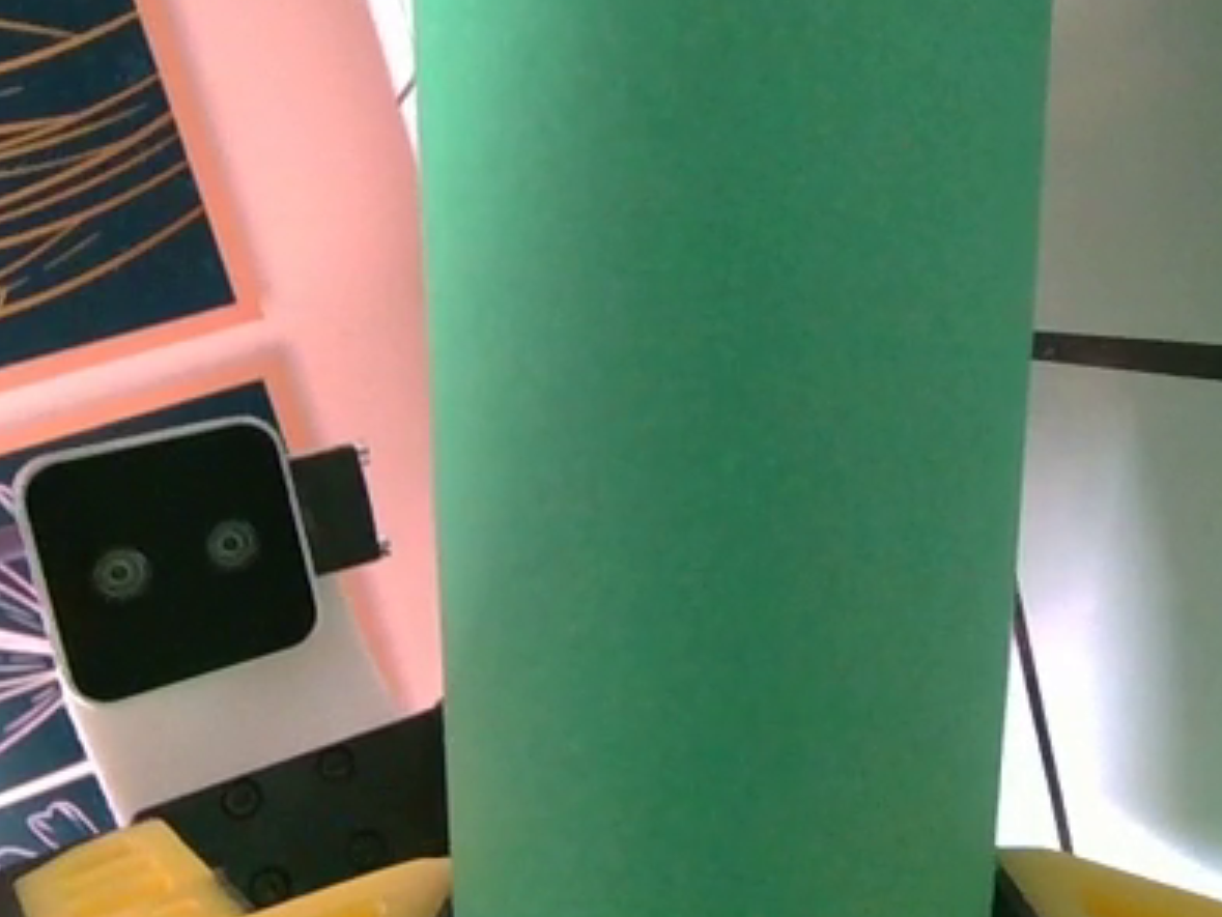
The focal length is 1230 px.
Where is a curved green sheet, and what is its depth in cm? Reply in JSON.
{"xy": [732, 324], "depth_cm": 6.1}
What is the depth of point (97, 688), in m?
0.207
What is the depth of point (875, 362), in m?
0.063
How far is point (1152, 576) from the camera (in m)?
0.151
